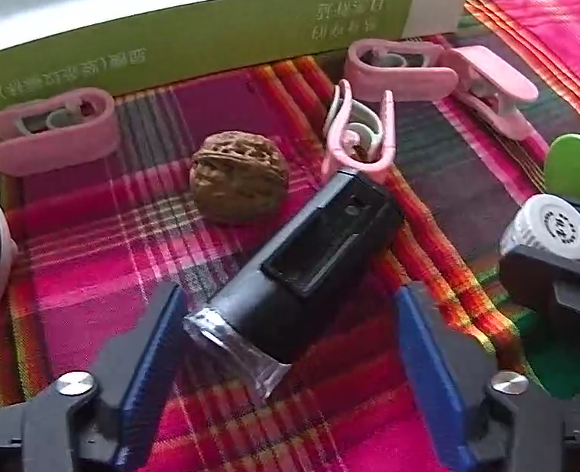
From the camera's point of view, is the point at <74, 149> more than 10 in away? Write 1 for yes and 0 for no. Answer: 0
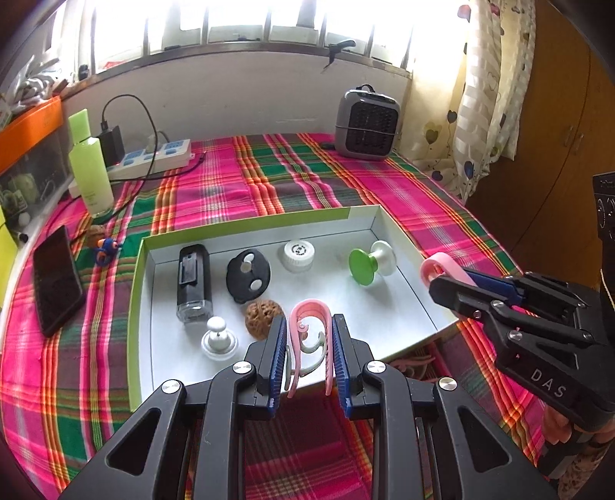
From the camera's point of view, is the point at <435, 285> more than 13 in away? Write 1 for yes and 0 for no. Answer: 0
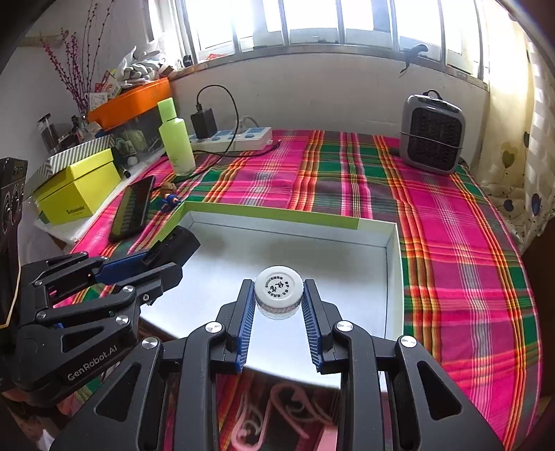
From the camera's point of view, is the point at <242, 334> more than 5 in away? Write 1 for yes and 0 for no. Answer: 0
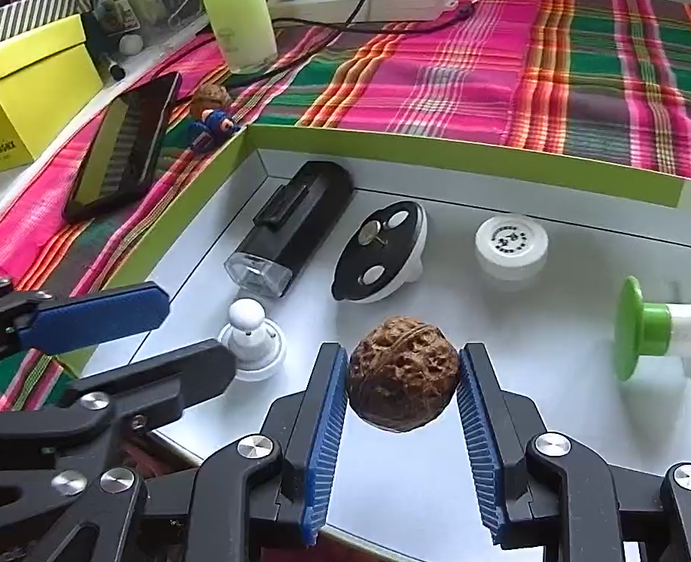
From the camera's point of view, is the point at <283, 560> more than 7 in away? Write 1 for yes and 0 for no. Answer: 0
